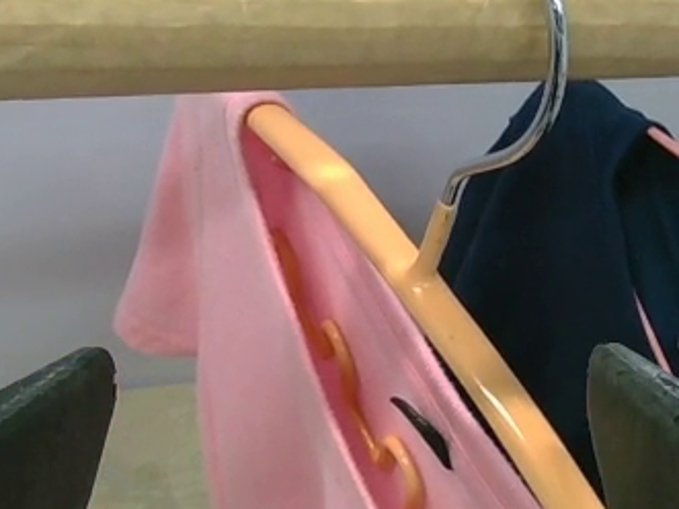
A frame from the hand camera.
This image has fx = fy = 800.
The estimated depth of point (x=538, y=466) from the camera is 15.3 centimeters.
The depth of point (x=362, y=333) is 24.5 centimeters.
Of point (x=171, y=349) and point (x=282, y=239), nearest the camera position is point (x=282, y=239).
